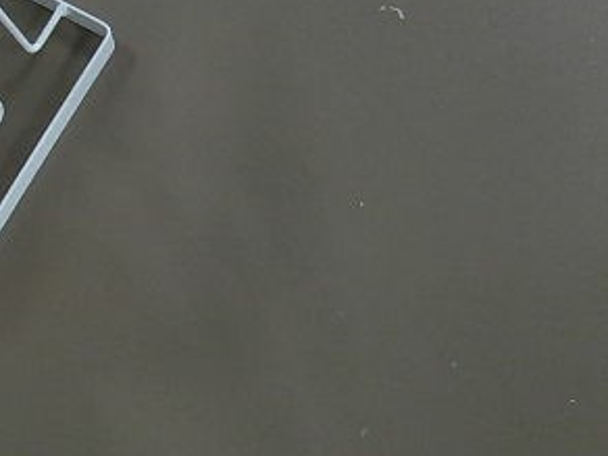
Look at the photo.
the point at (567, 11) distance from the point at (484, 188) (centimeters) = 9.2
the point at (165, 221) distance from the point at (442, 382) (centimeters) = 13.3
the point at (42, 255) distance from the point at (540, 198) (centimeters) = 21.3
depth of the point at (42, 255) (centimeters) = 40.7
range to the point at (442, 382) (centimeters) = 40.6
